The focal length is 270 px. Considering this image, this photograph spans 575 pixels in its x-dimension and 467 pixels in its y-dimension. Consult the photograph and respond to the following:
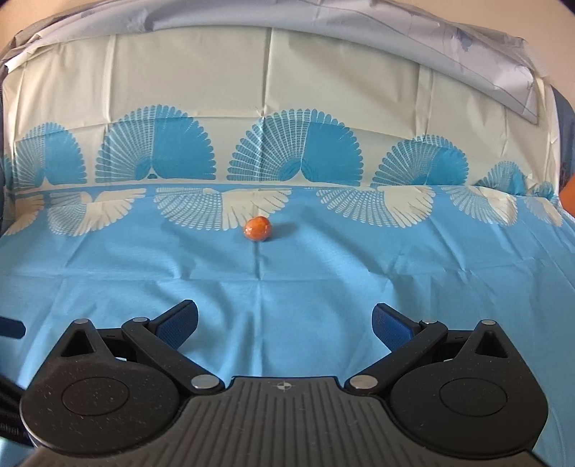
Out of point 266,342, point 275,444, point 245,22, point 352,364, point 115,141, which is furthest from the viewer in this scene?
point 115,141

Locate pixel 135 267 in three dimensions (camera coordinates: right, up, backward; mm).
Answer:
(-214, -39, -341)

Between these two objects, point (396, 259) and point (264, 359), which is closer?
point (264, 359)

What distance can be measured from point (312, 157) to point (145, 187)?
0.346 metres

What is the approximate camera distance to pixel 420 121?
0.490 m

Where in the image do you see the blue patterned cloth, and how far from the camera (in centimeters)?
[287, 280], 33.8 centimeters

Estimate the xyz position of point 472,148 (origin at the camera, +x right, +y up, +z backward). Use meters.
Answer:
(0.457, 0.225, -0.516)

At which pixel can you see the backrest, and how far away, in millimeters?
[272,75], 435 millimeters

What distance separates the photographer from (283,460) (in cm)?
3.5

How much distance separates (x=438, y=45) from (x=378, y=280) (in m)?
0.530

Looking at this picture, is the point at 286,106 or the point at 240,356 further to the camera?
the point at 286,106

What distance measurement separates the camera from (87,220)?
428 millimetres

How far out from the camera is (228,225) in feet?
1.399

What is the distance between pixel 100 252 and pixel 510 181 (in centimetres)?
97.9

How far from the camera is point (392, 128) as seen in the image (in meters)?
0.493

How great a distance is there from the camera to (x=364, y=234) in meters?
0.417

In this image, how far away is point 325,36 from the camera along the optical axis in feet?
1.318

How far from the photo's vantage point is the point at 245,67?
42.3cm

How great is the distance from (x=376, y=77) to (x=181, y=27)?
0.397 m
